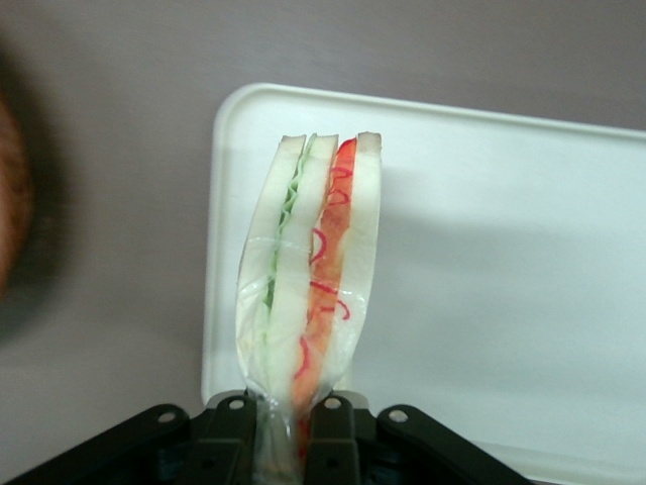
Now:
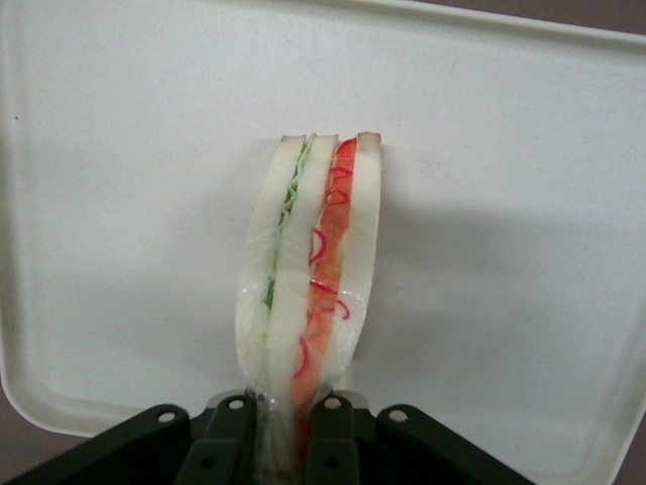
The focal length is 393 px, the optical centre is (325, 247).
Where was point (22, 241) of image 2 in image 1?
[229, 285]
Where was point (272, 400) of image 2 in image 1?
moved
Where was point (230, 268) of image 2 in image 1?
[389, 304]
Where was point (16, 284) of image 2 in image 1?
[220, 316]
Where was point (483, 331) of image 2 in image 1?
[585, 353]
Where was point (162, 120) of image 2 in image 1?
hidden
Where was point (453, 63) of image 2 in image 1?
[570, 156]
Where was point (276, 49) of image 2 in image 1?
[438, 147]
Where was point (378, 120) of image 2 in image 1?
[511, 197]
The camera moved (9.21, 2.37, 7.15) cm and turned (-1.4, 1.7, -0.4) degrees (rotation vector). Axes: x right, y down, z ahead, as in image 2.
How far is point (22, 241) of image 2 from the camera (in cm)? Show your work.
Match in image 1: (229, 285)
Lens distortion: small
Corrected for the turn = (229, 285) rotated by (1.4, -1.7, 0.4) degrees = (217, 275)
Shift in x = 217 - 22 = 195 px
Pixels from centre = 217 - 325 = -108 px
Depth = (focal length * move right - pixels from centre * move ahead) / shift = (393 * 9.21 - (-108) * 7.15) / 195 = (3619.53 - (-772.2)) / 195 = 4391.73 / 195 = 22.5 cm
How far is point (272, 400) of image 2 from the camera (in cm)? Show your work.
Match in image 1: it moved, so can't triangulate
Estimated depth: about 12.2 cm
